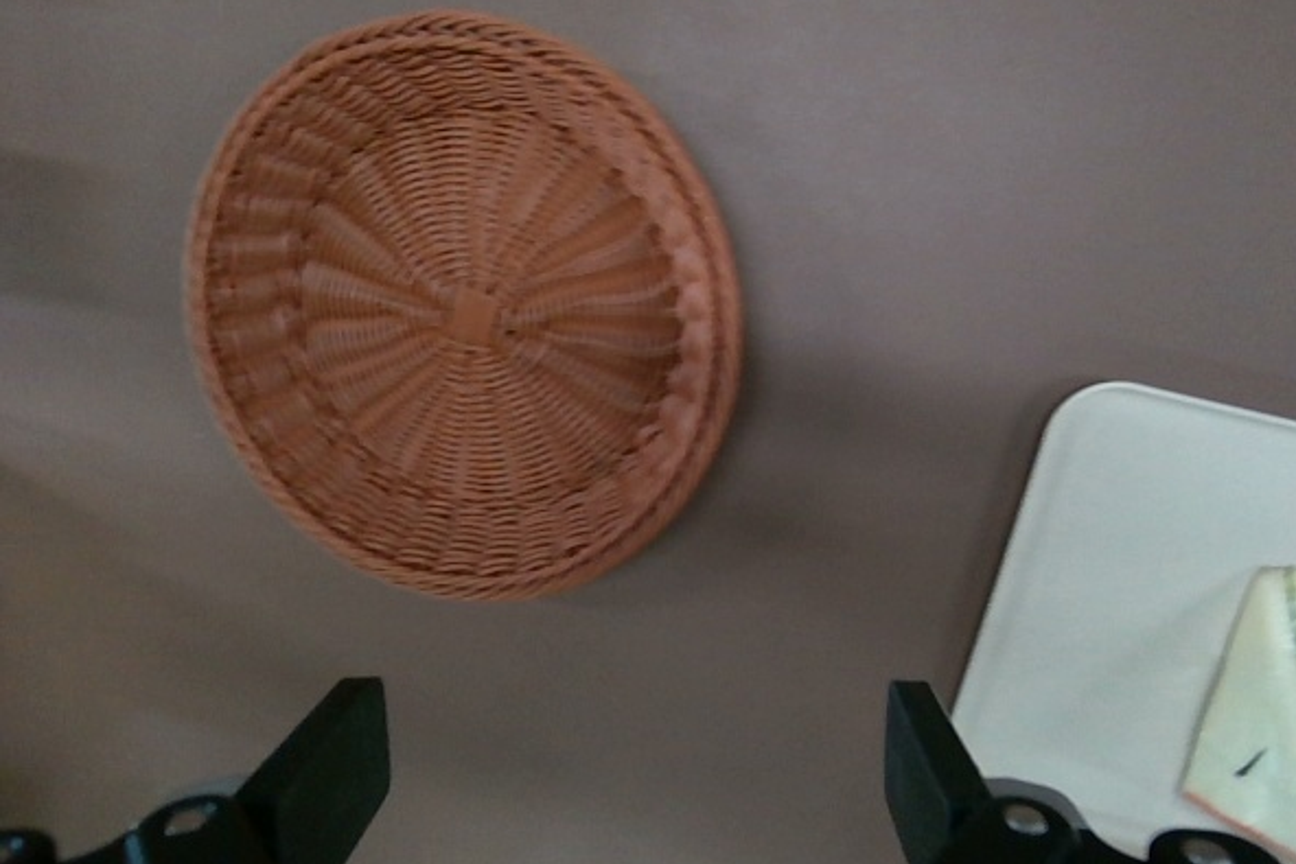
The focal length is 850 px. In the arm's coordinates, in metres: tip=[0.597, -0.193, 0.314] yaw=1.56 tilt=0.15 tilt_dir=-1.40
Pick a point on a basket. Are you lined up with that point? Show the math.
Basket: pixel (465, 289)
Where the gripper would land: (765, 408)
Gap right in the picture ≈ -0.163 m
Gap up in the picture ≈ 0.064 m
Picture right, in the arm's axes = (cos(yaw), sin(yaw)) = (cos(1.56), sin(1.56)) = (0.011, 1.000)
Picture up, in the arm's axes = (-sin(yaw), cos(yaw)) = (-1.000, 0.011)
Move = gap right × picture right + gap up × picture up = -0.163 × (0.011, 1.000) + 0.064 × (-1.000, 0.011) = (-0.066, -0.162) m
New position = tip + move = (0.597, -0.193) + (-0.066, -0.162) = (0.531, -0.355) m
Length of the move = √((-0.066)² + (-0.162)²) = 0.175 m
Lined up (within 0.02 m)? 0.175 ≥ 0.02, so no
